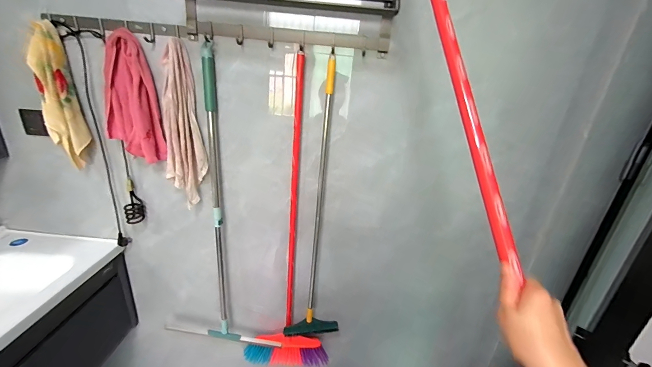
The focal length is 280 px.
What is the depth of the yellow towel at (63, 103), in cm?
85.4
